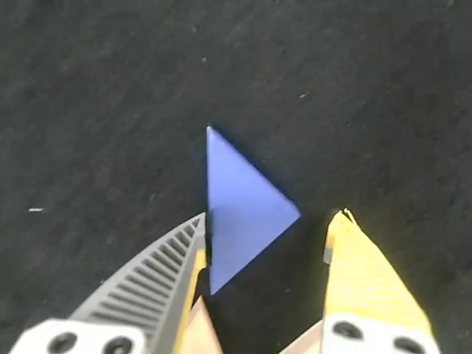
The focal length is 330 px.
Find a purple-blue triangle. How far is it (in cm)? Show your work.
Position in the image: (251, 213)
Opposite edges: (209, 210), (296, 208)
Span in the image = sqrt((296 - 209)^2 + (210 - 208)^2) = 87 px
True span: about 3.3 cm
Depth = focal length * true span / span in the image = 330 * 3.3 / 87 = 12.5 cm
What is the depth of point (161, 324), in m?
0.077
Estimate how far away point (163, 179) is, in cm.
12.1
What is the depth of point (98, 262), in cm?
13.0
